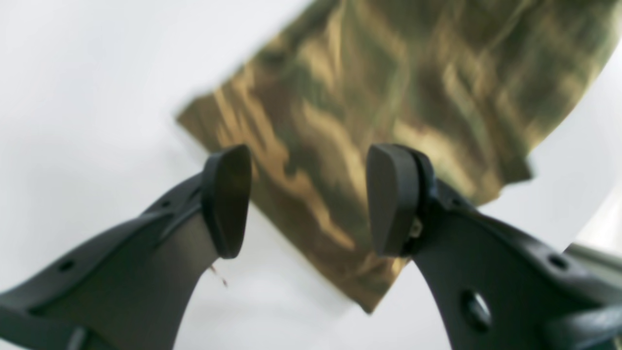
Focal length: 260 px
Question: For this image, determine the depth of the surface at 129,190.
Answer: 19.0 cm

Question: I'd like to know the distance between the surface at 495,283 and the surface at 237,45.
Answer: 19.9 cm

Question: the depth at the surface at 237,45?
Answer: 18.7 cm

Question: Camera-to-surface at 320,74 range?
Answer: 19.5 cm

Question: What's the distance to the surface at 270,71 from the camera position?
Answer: 19.1 cm

